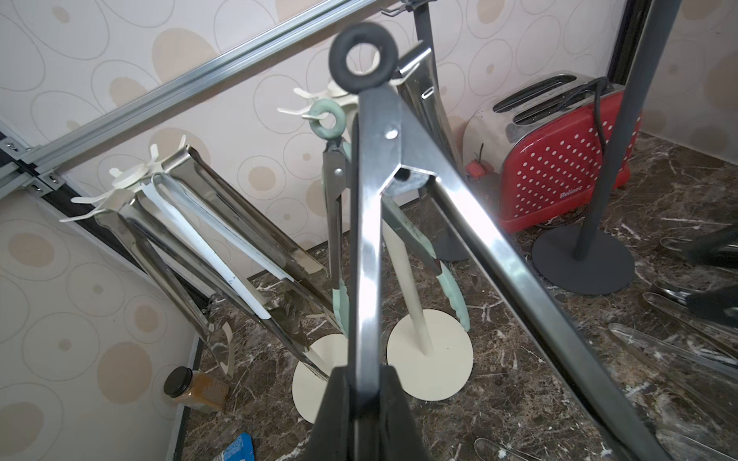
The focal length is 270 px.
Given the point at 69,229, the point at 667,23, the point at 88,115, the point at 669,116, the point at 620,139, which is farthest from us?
the point at 669,116

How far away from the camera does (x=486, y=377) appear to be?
398 mm

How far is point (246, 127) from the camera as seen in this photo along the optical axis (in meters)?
0.528

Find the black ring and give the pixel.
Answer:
[362,81]

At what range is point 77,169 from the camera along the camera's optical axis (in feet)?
1.584

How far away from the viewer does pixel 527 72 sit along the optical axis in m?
0.625

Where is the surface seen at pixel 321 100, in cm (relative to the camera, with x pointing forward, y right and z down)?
(15.9, -2.9, -7.3)

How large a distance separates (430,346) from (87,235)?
0.690 metres

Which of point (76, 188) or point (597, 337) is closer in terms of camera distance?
point (597, 337)

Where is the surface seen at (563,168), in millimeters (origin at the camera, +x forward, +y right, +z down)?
(465, 333, -99)

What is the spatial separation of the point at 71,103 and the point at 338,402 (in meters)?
0.647

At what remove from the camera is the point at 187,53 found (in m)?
0.432

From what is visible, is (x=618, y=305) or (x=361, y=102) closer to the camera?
(x=361, y=102)

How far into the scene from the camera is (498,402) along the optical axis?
1.223 feet

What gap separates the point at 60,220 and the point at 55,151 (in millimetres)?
128

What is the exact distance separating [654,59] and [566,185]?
0.255 meters

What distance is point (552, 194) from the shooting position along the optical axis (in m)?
0.498

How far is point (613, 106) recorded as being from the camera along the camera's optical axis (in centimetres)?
42.5
